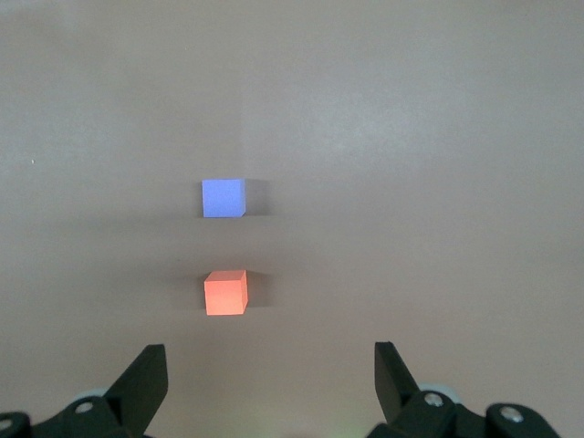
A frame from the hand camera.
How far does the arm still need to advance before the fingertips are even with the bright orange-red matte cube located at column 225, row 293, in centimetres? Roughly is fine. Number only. 42
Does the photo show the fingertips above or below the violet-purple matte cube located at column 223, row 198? below
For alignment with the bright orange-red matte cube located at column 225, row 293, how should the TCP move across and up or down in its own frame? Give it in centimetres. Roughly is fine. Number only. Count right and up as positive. (-10, -11)
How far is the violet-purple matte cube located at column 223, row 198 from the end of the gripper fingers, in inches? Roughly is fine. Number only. 17
